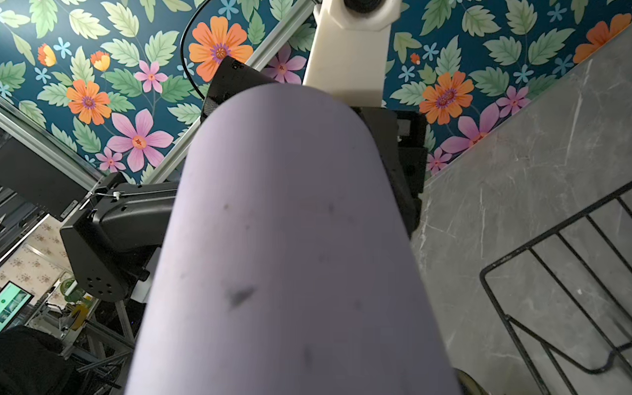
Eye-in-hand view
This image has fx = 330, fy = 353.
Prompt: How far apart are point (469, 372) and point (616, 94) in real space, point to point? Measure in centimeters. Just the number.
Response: 58.5

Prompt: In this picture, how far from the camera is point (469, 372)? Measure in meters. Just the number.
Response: 0.089

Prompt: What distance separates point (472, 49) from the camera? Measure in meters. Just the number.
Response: 0.621

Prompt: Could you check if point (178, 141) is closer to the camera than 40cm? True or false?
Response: false

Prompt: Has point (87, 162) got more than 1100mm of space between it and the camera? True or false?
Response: false

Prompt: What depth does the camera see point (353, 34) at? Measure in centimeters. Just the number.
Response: 16.9

